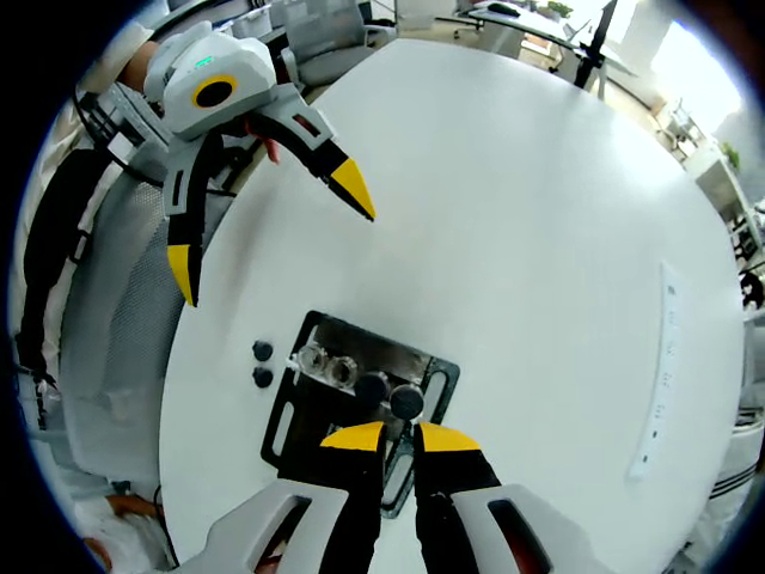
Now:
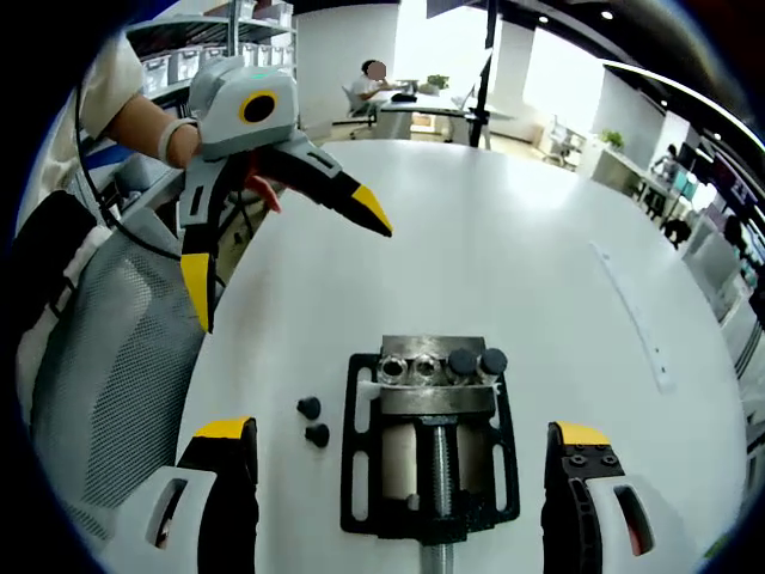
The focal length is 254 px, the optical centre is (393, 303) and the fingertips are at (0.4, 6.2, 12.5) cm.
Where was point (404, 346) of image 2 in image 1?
[339, 336]
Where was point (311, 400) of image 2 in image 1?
[264, 345]
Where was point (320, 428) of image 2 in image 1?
[264, 374]
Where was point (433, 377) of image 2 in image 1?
[347, 383]
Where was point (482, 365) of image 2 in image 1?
[391, 402]
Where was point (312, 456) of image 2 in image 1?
[256, 390]
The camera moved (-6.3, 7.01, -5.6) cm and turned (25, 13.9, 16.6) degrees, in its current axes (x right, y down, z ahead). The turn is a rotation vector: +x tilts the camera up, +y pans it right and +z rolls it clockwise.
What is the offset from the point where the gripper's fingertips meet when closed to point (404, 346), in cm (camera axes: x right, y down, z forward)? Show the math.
In image 1: (339, 336)
Lens distortion: small
Corrected for the turn = (339, 336) rotated by (-25, -13.9, -16.6) degrees = (286, 504)
Shift in y = 504 - 346 = 158 px
Pixels from centre = 504 - 303 = 201 px
Depth = (focal length * move down - pixels from centre * move ahead) / shift = (254 * 7.01 - 201 * (-5.6)) / 158 = (1780.54 - (-1125.6)) / 158 = 2906.14 / 158 = 18.4 cm
Right of the camera = (x - centre x) * depth / focal length = (404 - 393) * 18.4 / 254 = 0.8 cm
Down from the camera = (y - centre y) * depth / focal length = (346 - 303) * 18.4 / 254 = 3.1 cm
From the fingertips = (right, down, depth) - fingertips = (0.8, 3.1, 18.4) - (0.4, 6.2, 12.5) = (0.4, -3.1, 5.9) cm
Would the fingertips close on that exact spot? no
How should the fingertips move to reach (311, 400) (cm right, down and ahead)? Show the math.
In image 1: (264, 345)
Lens distortion: small
Corrected for the turn = (264, 345) rotated by (-25, -13.9, -16.6) degrees = (170, 570)
Shift in y = 570 - 400 = 170 px
Pixels from centre = 570 - 303 = 267 px
Depth = (focal length * move down - pixels from centre * move ahead) / shift = (254 * 7.01 - 267 * (-5.6)) / 170 = (1780.54 - (-1495.2)) / 170 = 3275.74 / 170 = 19.3 cm
Right of the camera ≈ -6.9 cm
Down from the camera ≈ 8.1 cm
From the fingertips = (right, down, depth) - fingertips = (-6.9, 8.1, 19.3) - (0.4, 6.2, 12.5) = (-7.3, 1.9, 6.8) cm
Would the fingertips close on that exact spot? no
